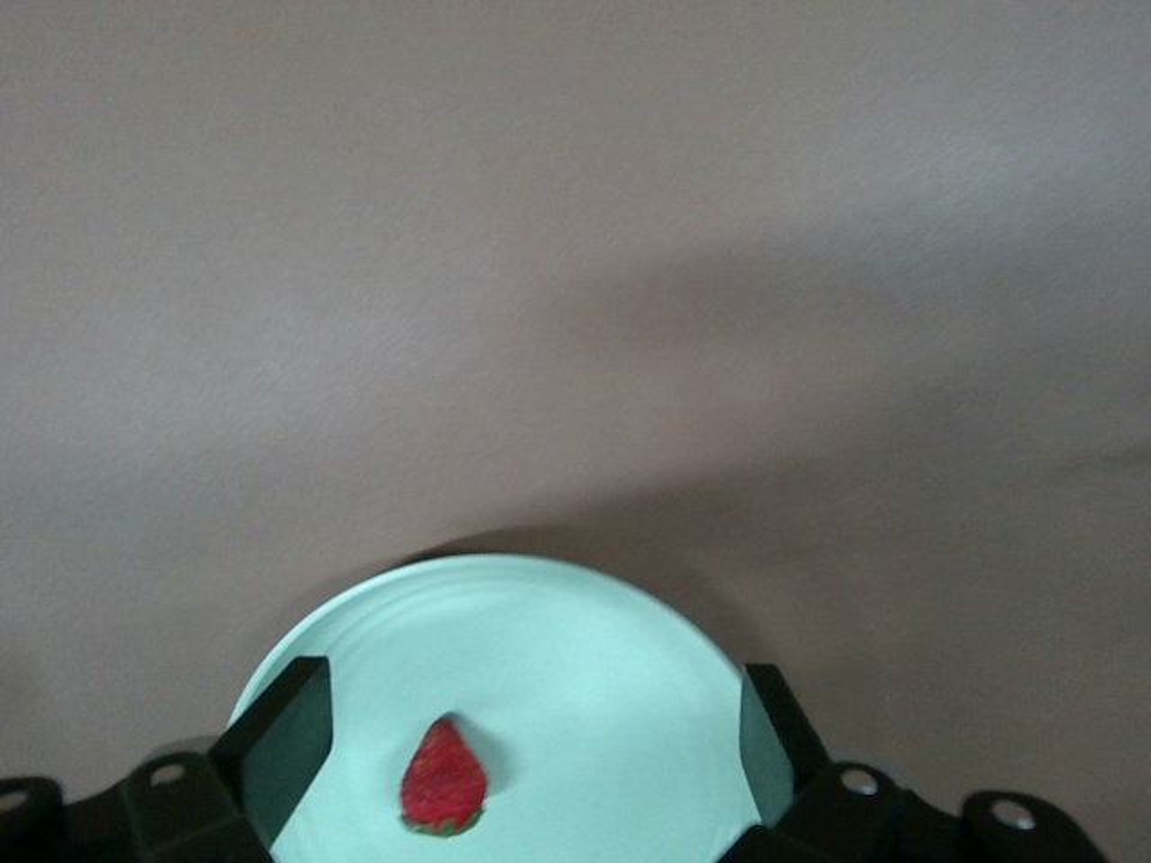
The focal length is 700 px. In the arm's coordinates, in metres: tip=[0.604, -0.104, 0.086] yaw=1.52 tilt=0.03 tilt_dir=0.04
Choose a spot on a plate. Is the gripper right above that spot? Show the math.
Plate: pixel (594, 648)
Where the gripper would land: (551, 590)
Gap right in the picture ≈ 0.014 m
Gap up in the picture ≈ -0.024 m
Picture right, in the arm's axes = (cos(yaw), sin(yaw)) = (cos(1.52), sin(1.52)) = (0.051, 0.999)
Picture up, in the arm's axes = (-sin(yaw), cos(yaw)) = (-0.999, 0.051)
Move = gap right × picture right + gap up × picture up = 0.014 × (0.051, 0.999) + (-0.024) × (-0.999, 0.051) = (0.025, 0.013) m
New position = tip + move = (0.604, -0.104) + (0.025, 0.013) = (0.629, -0.091) m
Length of the move = √(0.025² + 0.013²) = 0.028 m
Lined up (within 0.02 m)? 0.028 ≥ 0.02, so no
